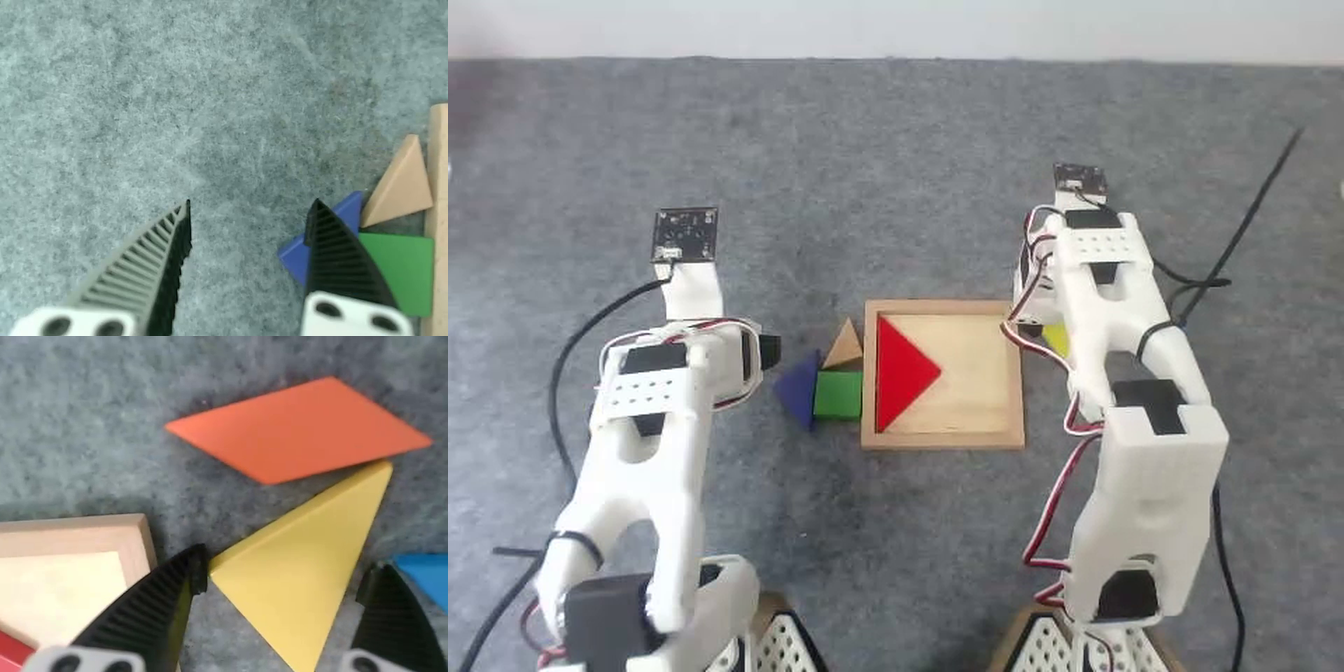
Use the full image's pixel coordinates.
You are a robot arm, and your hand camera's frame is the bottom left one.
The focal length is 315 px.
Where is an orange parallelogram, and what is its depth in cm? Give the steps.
Location: (301, 430)
Edge pixels: (287, 388), (309, 475)
Size in the image = sqrt((309 - 287)^2 + (475 - 388)^2) = 90 px
Real size: about 2.5 cm
Distance = focal length * real size / size in the image = 315 * 2.5 / 90 = 8.8 cm
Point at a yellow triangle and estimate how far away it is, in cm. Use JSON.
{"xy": [308, 560], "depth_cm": 10.8}
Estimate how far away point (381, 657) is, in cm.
7.6
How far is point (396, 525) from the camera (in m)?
0.109
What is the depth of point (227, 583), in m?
0.113
